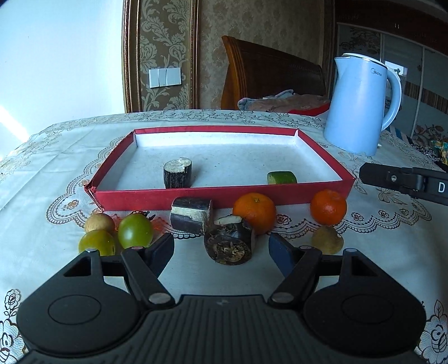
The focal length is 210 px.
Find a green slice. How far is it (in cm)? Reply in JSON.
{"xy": [281, 178], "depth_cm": 23.1}
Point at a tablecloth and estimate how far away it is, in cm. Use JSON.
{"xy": [70, 157], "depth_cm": 33.3}
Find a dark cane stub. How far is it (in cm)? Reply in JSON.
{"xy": [229, 244], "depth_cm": 15.6}
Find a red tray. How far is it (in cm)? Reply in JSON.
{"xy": [224, 196], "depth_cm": 21.1}
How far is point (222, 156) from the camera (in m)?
0.336
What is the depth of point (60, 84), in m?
0.591
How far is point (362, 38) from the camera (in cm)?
217.3
